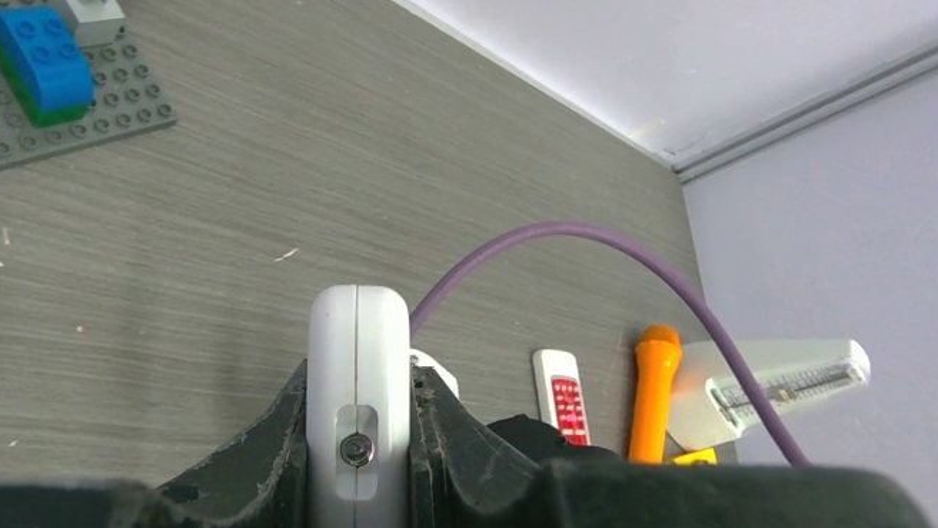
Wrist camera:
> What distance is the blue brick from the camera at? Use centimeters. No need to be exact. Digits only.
35
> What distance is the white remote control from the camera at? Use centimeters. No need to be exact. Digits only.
10
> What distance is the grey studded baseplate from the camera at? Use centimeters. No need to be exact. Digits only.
42
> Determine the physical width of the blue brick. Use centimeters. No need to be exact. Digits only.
4
